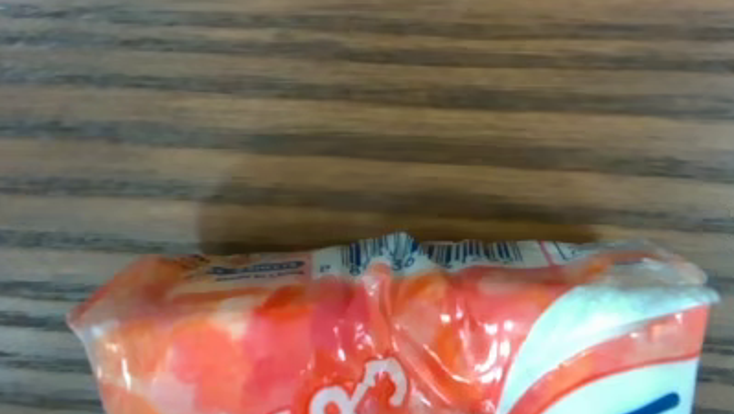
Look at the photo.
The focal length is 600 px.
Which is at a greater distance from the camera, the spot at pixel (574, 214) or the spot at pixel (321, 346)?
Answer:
the spot at pixel (574, 214)
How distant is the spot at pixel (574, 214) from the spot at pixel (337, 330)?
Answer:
~4.4 centimeters
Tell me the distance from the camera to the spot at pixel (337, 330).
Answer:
~6.3 centimeters
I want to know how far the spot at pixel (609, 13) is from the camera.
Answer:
~8.2 centimeters
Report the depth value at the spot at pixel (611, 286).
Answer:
~6.0 centimeters
